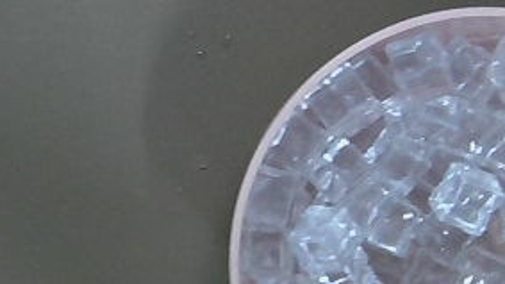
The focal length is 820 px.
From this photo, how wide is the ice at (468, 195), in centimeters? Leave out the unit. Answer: 2.8
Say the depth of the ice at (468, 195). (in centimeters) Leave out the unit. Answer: 37.3
